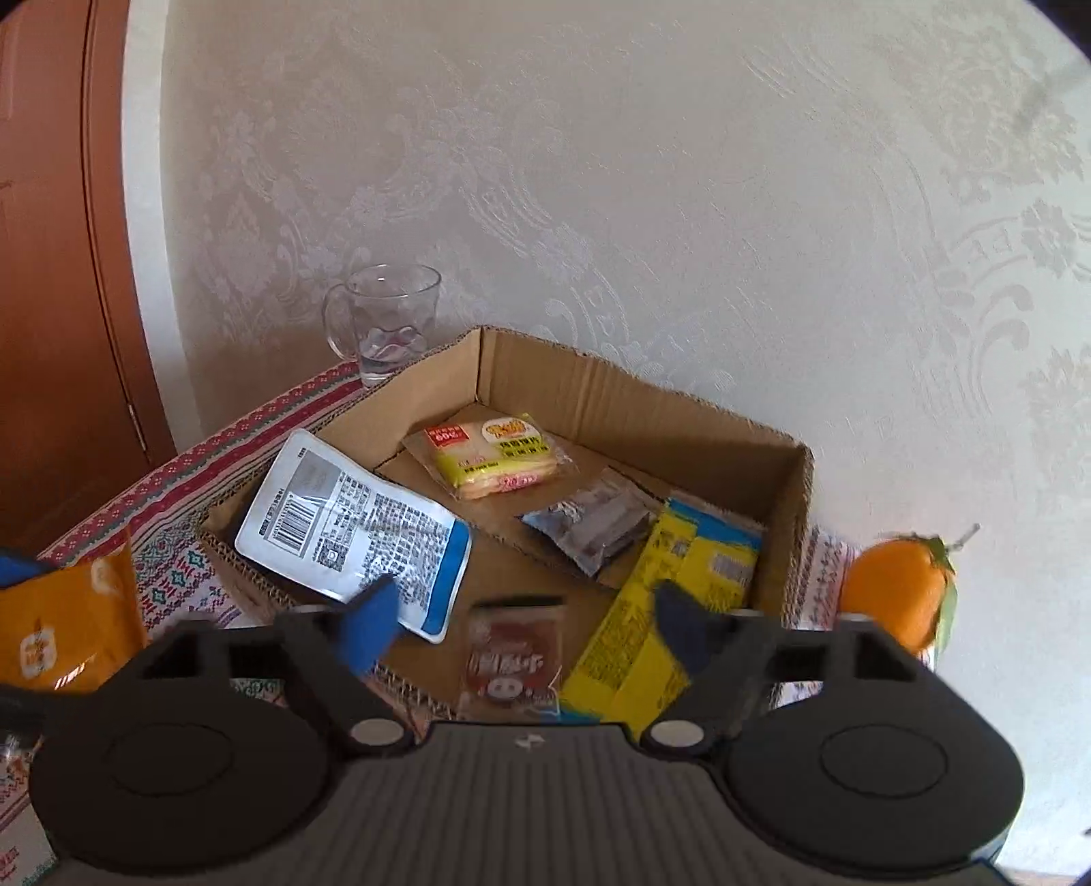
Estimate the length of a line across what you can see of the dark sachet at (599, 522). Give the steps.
True span ≈ 4.5 cm
Edge pixels: (575, 492), (621, 550)
Span in the image = √((621 − 575)² + (550 − 492)²) = 74 px
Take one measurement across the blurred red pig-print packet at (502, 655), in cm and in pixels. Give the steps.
True span ≈ 4.6 cm
Edge pixels: (468, 653), (561, 661)
Span in the image = √((561 − 468)² + (661 − 653)²) = 93 px
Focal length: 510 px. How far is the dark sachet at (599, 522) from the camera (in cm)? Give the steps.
Depth = focal length × true span ÷ span in the image = 510 × 4.5 ÷ 74 = 31.0 cm
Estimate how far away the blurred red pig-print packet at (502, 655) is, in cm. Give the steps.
Depth = focal length × true span ÷ span in the image = 510 × 4.6 ÷ 93 = 25.2 cm
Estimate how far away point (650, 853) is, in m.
0.037
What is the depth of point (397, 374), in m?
0.305
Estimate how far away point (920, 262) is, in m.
0.228
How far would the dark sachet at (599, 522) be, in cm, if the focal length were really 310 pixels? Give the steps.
Depth = focal length × true span ÷ span in the image = 310 × 4.5 ÷ 74 = 18.9 cm
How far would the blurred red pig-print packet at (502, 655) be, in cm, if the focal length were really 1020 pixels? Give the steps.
Depth = focal length × true span ÷ span in the image = 1020 × 4.6 ÷ 93 = 50.5 cm
